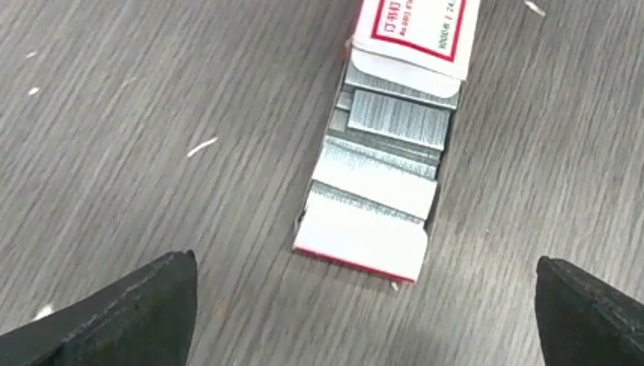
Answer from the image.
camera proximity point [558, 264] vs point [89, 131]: point [558, 264]
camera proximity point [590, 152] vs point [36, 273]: point [36, 273]
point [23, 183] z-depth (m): 0.188
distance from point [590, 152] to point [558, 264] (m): 0.093
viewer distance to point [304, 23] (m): 0.212
